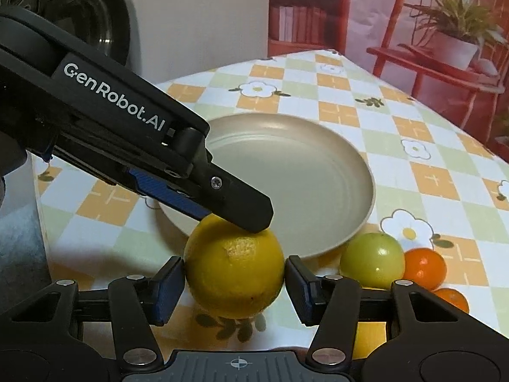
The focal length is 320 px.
Query: Does the lemon seen at x=235, y=274 measure narrower than 30 mm? (Y/N)
Result: N.
Query: If someone slid the lemon seen at x=235, y=274 over to the washing machine seen at x=95, y=7, would it travel up or down in the frame?
Result: Up.
Query: what's the camera-frame offset from the plate seen at x=336, y=170 to the lemon seen at x=235, y=274 (left/right, up/down, forward/back)?
Result: 100 mm to the left, 51 mm down, 180 mm back.
Query: Using the green apple seen at x=372, y=260 as the anchor, which vertical direction in the image is the washing machine seen at x=95, y=7? Answer up or down.
Result: Up.
